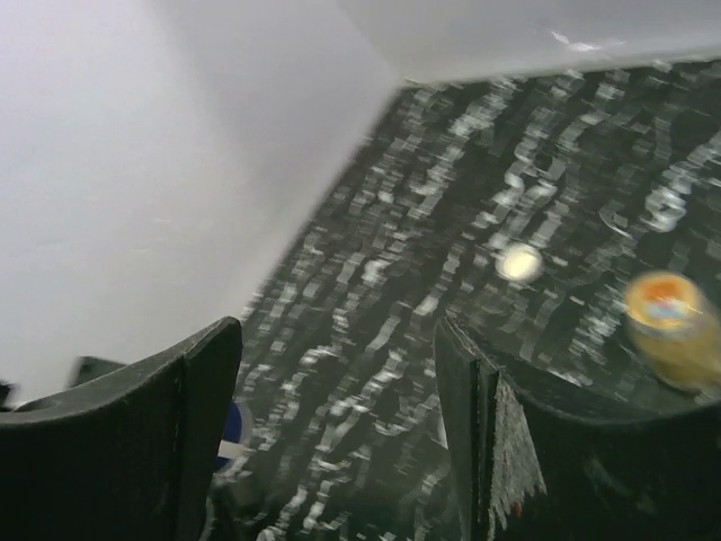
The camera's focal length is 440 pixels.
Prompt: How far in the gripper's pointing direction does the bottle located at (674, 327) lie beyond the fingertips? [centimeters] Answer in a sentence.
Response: In the pointing direction, the distance still to close between the jaws and the bottle located at (674, 327) is 5.5 cm.

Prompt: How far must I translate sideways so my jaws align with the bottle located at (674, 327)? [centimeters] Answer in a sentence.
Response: The lateral move that lines the hand up with the bottle located at (674, 327) is 19.3 cm right.

